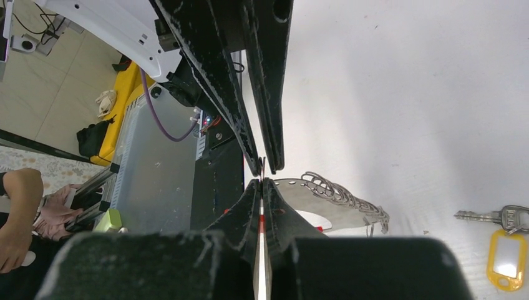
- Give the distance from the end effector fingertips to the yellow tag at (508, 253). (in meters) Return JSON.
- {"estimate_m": 0.224}
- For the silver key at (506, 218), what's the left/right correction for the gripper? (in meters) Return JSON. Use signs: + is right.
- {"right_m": 0.208}
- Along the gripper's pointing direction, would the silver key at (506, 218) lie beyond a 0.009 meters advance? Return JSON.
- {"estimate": true}
